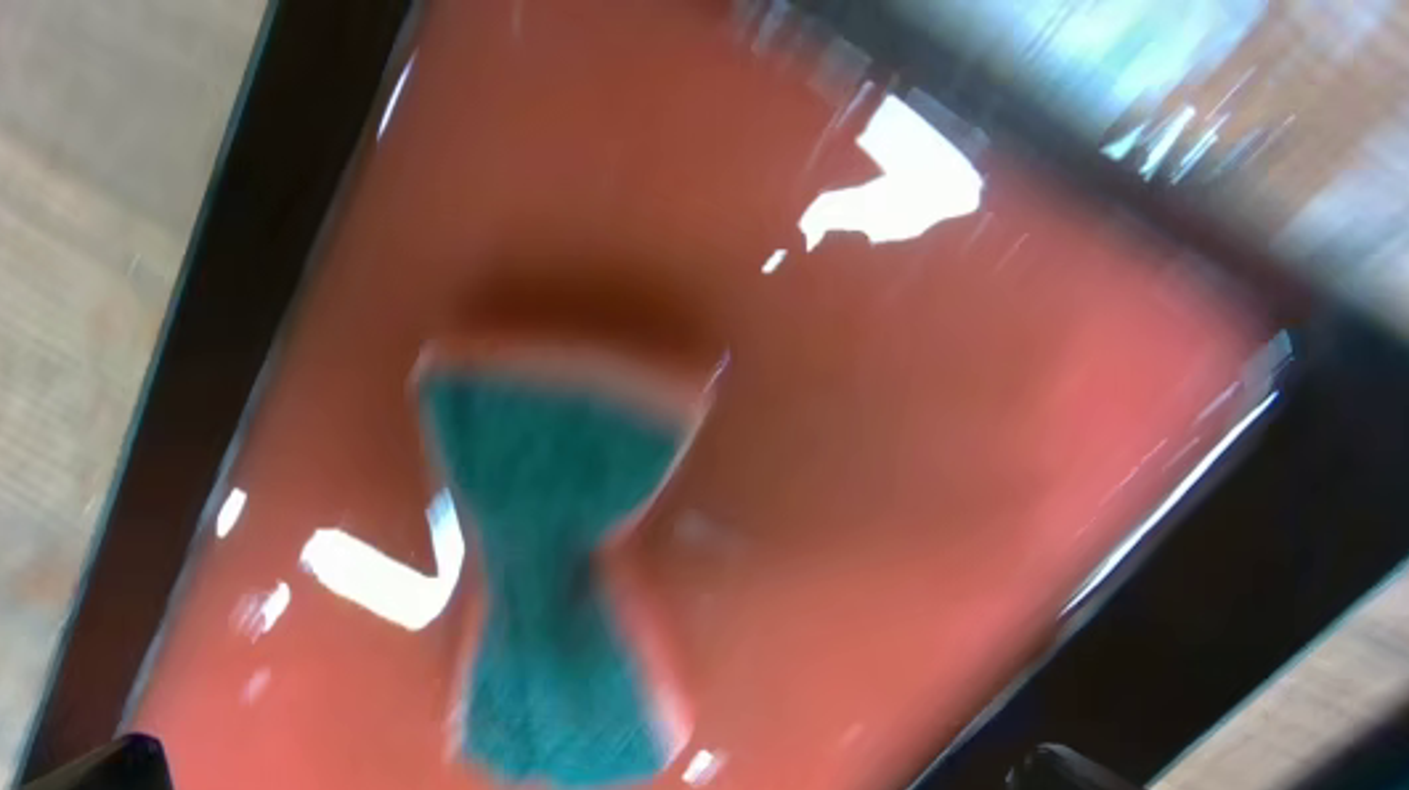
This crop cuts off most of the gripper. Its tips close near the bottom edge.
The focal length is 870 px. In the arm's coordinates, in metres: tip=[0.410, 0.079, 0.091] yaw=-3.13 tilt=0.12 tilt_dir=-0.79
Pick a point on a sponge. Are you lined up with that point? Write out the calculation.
Sponge: at (555, 449)
Where the gripper would land: (619, 530)
Error right in the image ≈ -0.011 m
Error up in the image ≈ 0.016 m
Image right, in the arm's axes = (cos(yaw), sin(yaw)) = (cos(-3.13), sin(-3.13)) = (-1.000, -0.012)
Image up, in the arm's axes = (-sin(yaw), cos(yaw)) = (0.012, -1.000)
Move = error right · image right + error up · image up = -0.011 · (-1.000, -0.012) + 0.016 · (0.012, -1.000) = (0.011, -0.016) m
New position = tip + move = (0.410, 0.079) + (0.011, -0.016) = (0.421, 0.063) m
Distance to move = √(0.011² + (-0.016)²) = 0.019 m
Lined up (within 0.02 m)? 0.019 < 0.02, so yes
